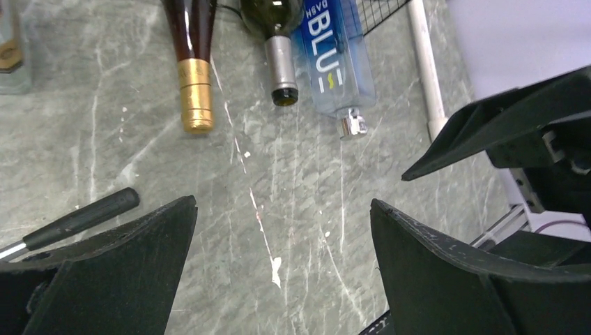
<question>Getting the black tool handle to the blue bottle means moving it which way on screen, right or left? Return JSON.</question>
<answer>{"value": "right"}</answer>
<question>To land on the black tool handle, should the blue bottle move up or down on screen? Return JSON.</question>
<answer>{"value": "down"}</answer>
